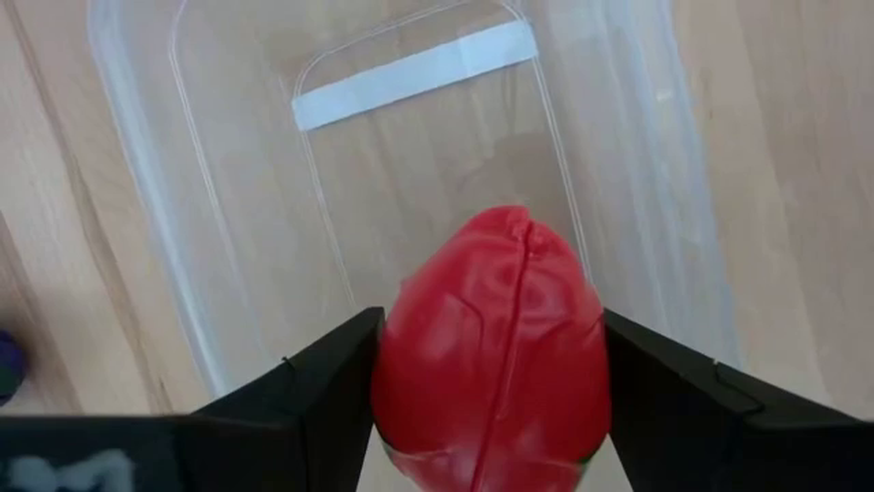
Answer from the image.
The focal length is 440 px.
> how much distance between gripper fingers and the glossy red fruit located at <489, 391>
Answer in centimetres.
3.5 cm
